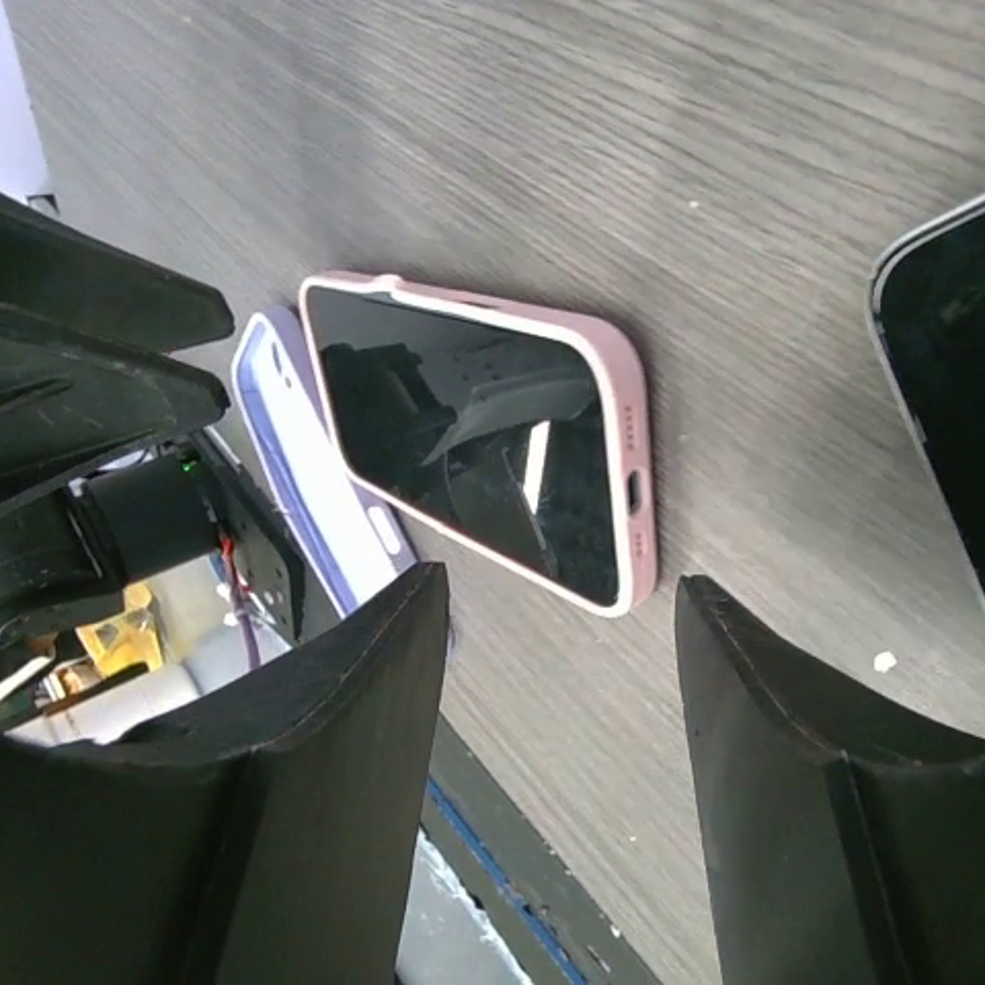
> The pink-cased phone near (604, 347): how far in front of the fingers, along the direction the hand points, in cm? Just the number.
5.2
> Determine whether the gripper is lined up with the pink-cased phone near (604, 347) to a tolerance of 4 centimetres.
yes
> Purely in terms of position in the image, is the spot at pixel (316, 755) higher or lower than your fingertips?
lower
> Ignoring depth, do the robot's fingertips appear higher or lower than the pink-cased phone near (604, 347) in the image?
lower
